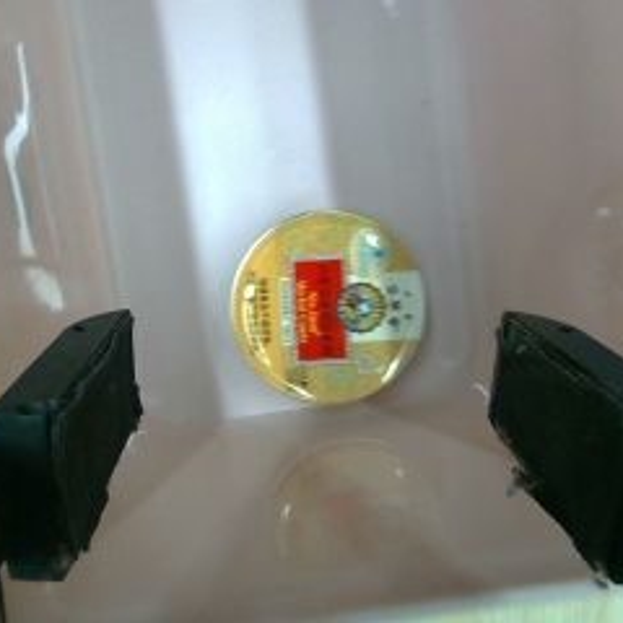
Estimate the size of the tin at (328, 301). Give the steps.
Real size ~ 6.9 cm
Endpoints: (328, 211), (328, 403)
Apparent size = 403 - 211 = 192 px
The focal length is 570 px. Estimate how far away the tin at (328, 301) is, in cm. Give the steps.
Distance from the camera = focal length * real size / apparent size = 570 * 6.9 / 192 = 20.5 cm
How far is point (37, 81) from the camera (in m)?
0.217
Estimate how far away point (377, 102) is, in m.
0.218
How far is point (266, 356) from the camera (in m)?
0.205
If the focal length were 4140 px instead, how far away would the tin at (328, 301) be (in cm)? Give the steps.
Distance from the camera = focal length * real size / apparent size = 4140 * 6.9 / 192 = 148.8 cm
